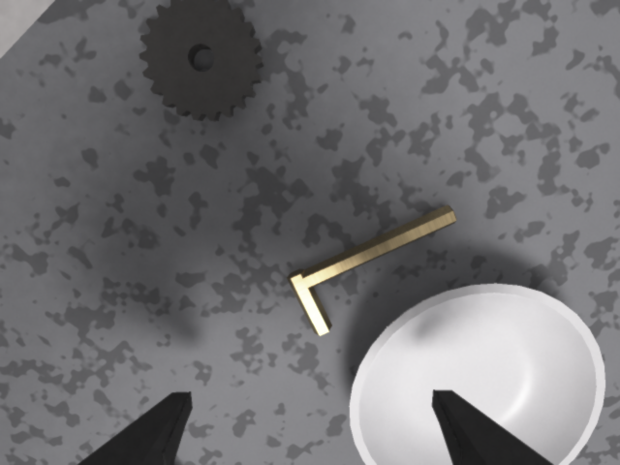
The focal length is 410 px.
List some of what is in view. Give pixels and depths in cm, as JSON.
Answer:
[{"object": "hex key", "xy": [357, 257], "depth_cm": 13.3}, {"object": "gear", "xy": [181, 48], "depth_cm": 11.4}, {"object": "bowl", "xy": [486, 364], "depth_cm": 14.7}]

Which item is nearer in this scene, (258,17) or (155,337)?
(258,17)

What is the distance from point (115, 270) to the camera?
13.6 cm

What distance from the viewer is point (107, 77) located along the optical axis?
122mm

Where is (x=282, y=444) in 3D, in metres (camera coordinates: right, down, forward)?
(-0.011, 0.081, 0.156)

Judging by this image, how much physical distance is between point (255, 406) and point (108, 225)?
8.3 centimetres

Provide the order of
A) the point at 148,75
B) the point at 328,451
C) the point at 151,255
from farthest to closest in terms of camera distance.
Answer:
the point at 328,451 > the point at 151,255 > the point at 148,75

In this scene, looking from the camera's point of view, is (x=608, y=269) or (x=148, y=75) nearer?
(x=148, y=75)

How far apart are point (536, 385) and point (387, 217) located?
8.4 cm

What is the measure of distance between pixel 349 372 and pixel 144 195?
9.5 centimetres

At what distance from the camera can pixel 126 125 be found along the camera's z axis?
125mm

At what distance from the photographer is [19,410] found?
0.484 ft

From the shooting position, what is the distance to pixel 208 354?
0.477 ft

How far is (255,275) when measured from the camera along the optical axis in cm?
13.9

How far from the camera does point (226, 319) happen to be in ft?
0.47

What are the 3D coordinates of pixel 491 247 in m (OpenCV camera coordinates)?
(0.063, 0.005, 0.140)

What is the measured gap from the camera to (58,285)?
137 mm

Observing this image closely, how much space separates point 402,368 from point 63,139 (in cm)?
13.6
